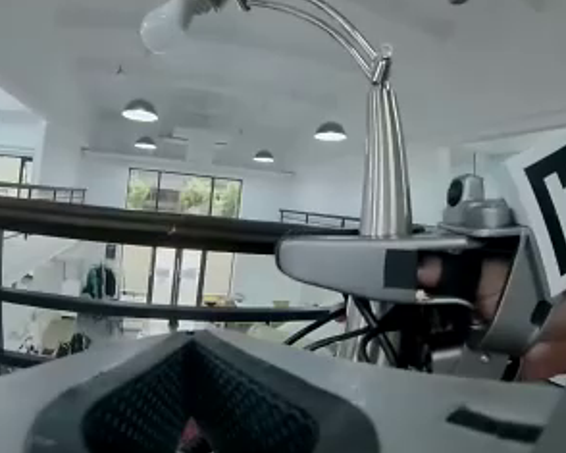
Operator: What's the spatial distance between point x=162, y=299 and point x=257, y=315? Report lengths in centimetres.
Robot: around 828 centimetres
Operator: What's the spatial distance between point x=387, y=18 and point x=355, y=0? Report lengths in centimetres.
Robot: around 59 centimetres
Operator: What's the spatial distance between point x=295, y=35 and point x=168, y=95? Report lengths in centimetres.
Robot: around 321 centimetres
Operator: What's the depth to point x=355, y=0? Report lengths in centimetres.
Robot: around 322 centimetres
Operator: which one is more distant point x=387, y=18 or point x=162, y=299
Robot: point x=162, y=299
